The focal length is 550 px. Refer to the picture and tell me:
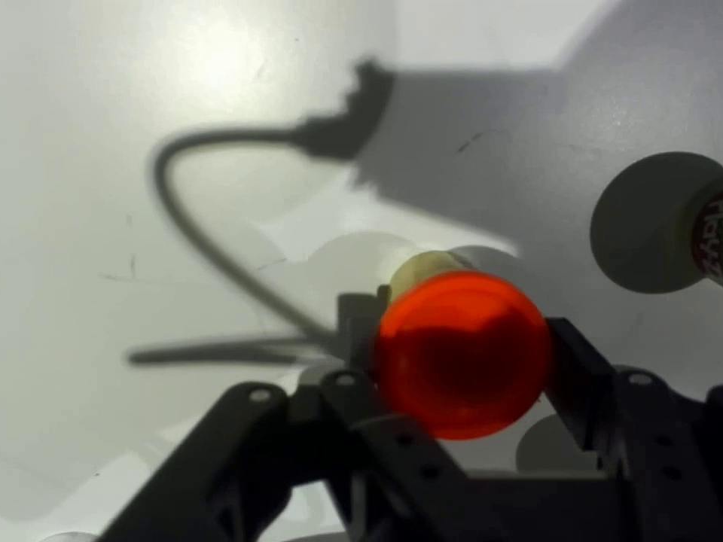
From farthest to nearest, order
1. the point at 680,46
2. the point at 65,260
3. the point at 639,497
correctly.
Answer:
the point at 65,260, the point at 680,46, the point at 639,497

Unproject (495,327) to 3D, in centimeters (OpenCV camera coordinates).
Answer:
(3.7, 1.6, 15.3)

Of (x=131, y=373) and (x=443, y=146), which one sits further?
(x=131, y=373)

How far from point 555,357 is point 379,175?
0.281ft

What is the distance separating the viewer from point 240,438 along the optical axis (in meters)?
0.102

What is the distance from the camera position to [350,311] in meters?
0.211

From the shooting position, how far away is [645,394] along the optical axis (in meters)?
0.118

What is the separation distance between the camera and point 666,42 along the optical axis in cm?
18.4

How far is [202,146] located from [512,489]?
0.496 ft

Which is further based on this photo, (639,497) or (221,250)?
(221,250)

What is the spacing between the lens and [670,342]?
0.709 ft

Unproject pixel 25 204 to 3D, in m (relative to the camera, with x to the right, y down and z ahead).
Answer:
(-0.121, -0.024, 0.198)

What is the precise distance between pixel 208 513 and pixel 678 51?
197 mm

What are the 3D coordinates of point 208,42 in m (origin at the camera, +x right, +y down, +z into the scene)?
(-0.050, -0.075, 0.182)

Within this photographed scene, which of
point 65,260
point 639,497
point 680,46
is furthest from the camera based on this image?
point 65,260

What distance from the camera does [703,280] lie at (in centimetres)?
20.8

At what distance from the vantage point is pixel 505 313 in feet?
0.499

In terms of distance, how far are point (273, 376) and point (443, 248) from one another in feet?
0.274

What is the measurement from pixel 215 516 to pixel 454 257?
0.451 feet

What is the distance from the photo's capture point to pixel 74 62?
18.4 cm

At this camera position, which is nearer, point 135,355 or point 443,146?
point 443,146

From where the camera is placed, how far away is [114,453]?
0.229 m

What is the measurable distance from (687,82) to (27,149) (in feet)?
0.746
